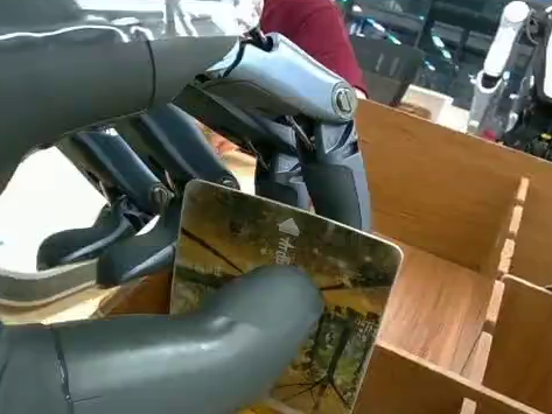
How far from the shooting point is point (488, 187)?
0.226 m

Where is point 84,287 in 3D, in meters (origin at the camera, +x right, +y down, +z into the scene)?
(-0.099, 0.042, 0.267)

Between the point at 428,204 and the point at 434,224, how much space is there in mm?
10

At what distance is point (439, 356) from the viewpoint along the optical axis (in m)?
0.181

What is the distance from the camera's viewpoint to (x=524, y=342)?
16.4 cm

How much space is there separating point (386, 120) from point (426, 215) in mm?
50

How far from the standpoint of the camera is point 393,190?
0.245 meters

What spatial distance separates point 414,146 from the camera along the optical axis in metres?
0.236

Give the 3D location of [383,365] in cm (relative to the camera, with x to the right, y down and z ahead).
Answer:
(2.9, 4.3, 13.2)

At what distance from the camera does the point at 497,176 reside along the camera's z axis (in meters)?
0.224

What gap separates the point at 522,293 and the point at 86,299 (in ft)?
0.683

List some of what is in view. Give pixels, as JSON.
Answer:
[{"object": "card", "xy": [351, 281]}]

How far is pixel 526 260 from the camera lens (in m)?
0.226

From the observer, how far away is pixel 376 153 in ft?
0.800
